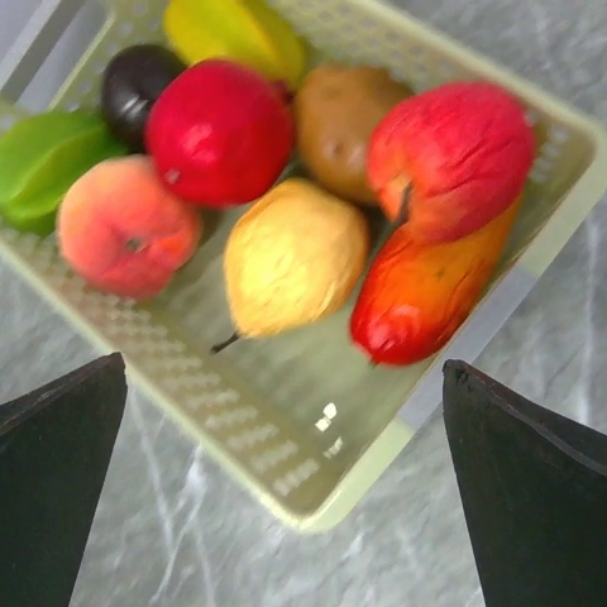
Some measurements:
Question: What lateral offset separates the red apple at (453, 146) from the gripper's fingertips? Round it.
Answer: Right 6 centimetres.

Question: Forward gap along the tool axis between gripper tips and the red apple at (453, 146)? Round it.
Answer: 10 centimetres.

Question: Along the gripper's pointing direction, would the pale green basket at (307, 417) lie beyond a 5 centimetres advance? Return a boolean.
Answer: True

